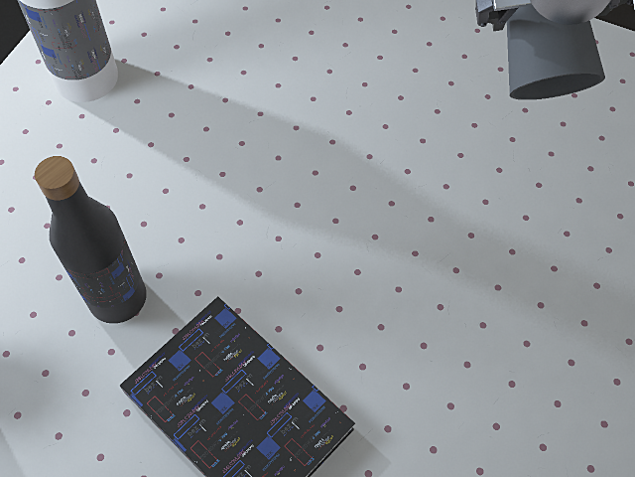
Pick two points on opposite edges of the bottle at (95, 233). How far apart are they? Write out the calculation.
Real span ≈ 5.7 cm
Opposite edges: (58, 256), (117, 221)
Span in pixels = √((117 − 58)² + (256 − 221)²) = 69 px
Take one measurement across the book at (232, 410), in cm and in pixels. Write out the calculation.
Real span ≈ 12.7 cm
Opposite edges: (188, 458), (283, 357)
Span in pixels = √((283 − 188)² + (458 − 357)²) = 139 px
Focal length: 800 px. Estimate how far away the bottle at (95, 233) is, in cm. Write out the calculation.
Depth = focal length × real span ÷ span in pixels = 800 × 5.7 ÷ 69 = 66.1 cm
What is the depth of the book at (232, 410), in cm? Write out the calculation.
Depth = focal length × real span ÷ span in pixels = 800 × 12.7 ÷ 139 = 73.1 cm
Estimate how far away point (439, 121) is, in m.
0.930
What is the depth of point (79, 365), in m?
0.786
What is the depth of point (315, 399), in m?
0.750
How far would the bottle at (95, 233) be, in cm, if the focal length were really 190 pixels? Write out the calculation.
Depth = focal length × real span ÷ span in pixels = 190 × 5.7 ÷ 69 = 15.7 cm
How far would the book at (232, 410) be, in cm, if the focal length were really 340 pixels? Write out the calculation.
Depth = focal length × real span ÷ span in pixels = 340 × 12.7 ÷ 139 = 31.1 cm
